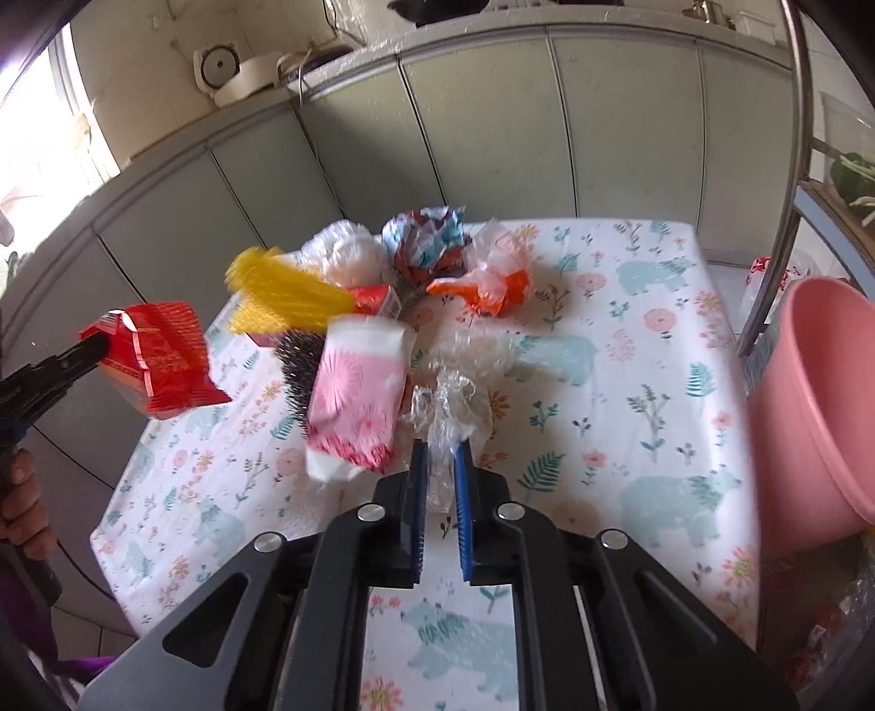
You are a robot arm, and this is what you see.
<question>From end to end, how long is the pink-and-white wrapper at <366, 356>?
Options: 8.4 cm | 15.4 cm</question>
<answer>8.4 cm</answer>
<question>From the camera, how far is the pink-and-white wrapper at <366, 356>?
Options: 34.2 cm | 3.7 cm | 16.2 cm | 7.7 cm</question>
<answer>16.2 cm</answer>
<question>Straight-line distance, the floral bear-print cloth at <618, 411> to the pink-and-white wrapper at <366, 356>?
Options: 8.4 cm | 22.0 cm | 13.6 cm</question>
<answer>13.6 cm</answer>
